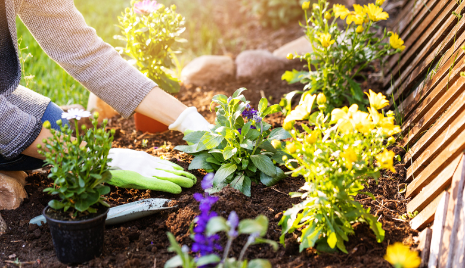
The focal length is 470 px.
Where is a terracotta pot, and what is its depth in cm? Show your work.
Location: (148, 124)
Edge pixels: (134, 119), (167, 130)
Size in pixels = √((167 - 134)² + (130 - 119)²) = 35 px
Physical size ≈ 9.1 cm
Distance = focal length × physical size / size in pixels = 470 × 9.1 / 35 = 122.2 cm
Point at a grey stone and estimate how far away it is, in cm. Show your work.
Location: (207, 69)
Edge pixels: (180, 76), (233, 64)
Size in pixels = √((233 - 180)² + (76 - 64)²) = 54 px
Physical size ≈ 18.0 cm
Distance = focal length × physical size / size in pixels = 470 × 18.0 / 54 = 156.7 cm
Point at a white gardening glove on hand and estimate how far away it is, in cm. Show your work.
Location: (146, 172)
Edge pixels: (108, 163), (195, 183)
Size in pixels = √((195 - 108)² + (183 - 163)²) = 89 px
Physical size ≈ 18.8 cm
Distance = focal length × physical size / size in pixels = 470 × 18.8 / 89 = 99.3 cm
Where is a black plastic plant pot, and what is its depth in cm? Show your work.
Location: (77, 237)
Edge pixels: (52, 239), (103, 235)
Size in pixels = √((103 - 52)² + (239 - 235)²) = 51 px
Physical size ≈ 8.4 cm
Distance = focal length × physical size / size in pixels = 470 × 8.4 / 51 = 77.4 cm
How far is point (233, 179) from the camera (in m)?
0.955
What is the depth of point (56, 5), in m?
0.970
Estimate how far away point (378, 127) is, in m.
0.764
